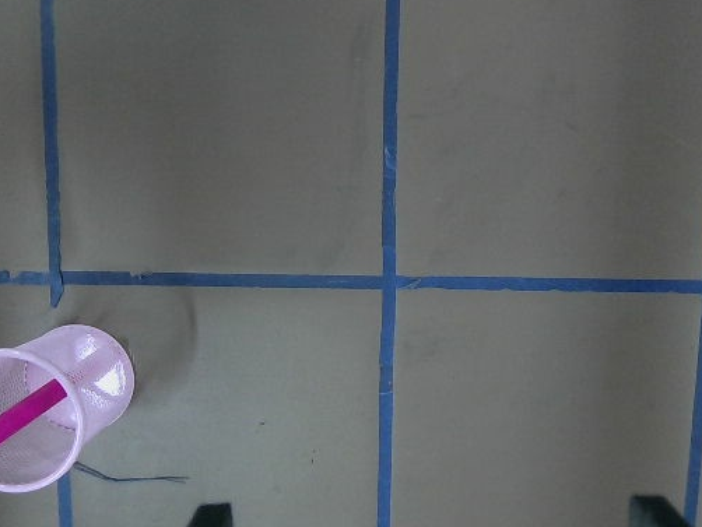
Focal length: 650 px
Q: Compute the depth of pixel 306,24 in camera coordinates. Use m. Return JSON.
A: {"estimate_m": 0.465}
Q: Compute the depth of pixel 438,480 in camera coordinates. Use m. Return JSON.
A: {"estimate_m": 0.494}
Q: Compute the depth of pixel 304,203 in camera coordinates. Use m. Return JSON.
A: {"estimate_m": 0.478}
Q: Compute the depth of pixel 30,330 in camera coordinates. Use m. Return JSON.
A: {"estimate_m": 0.497}
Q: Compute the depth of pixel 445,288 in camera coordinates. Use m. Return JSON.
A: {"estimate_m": 0.479}
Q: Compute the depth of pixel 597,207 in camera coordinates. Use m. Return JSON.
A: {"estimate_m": 0.468}
